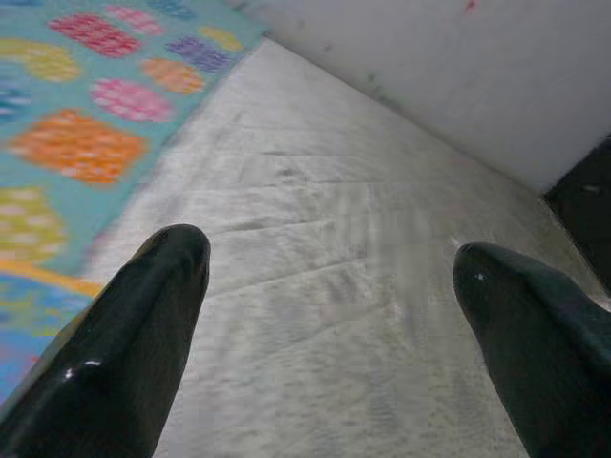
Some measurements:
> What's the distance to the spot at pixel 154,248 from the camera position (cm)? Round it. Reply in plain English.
Relative to the camera, the spot at pixel 154,248 sits at a depth of 8 cm.
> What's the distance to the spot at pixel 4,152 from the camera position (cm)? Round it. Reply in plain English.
Relative to the camera, the spot at pixel 4,152 sits at a depth of 47 cm.
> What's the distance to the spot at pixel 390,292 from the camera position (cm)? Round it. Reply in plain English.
Relative to the camera, the spot at pixel 390,292 sits at a depth of 65 cm.
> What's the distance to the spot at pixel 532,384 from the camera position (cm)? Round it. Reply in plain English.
Relative to the camera, the spot at pixel 532,384 sits at a depth of 7 cm.
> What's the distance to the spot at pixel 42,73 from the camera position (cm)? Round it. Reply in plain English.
Relative to the camera, the spot at pixel 42,73 sits at a depth of 59 cm.
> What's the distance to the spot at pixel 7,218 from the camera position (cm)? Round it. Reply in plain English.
Relative to the camera, the spot at pixel 7,218 sits at a depth of 41 cm.
